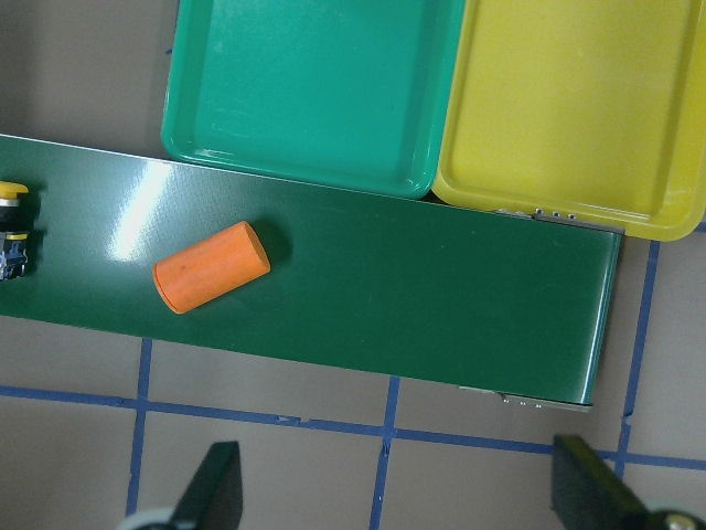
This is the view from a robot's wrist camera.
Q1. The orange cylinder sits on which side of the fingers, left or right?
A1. left

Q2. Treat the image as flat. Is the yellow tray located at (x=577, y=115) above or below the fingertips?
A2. above

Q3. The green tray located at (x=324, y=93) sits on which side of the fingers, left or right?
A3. left

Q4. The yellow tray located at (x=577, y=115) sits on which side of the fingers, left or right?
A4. right

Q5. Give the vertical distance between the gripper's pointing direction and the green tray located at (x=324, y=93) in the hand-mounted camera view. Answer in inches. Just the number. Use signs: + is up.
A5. 7

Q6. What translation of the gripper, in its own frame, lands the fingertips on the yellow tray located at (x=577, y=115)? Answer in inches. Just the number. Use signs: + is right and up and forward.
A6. [8, 6, 14]

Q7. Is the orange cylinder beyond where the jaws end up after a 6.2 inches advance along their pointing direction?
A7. yes

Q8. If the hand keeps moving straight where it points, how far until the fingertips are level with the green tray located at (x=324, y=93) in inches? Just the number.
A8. 14

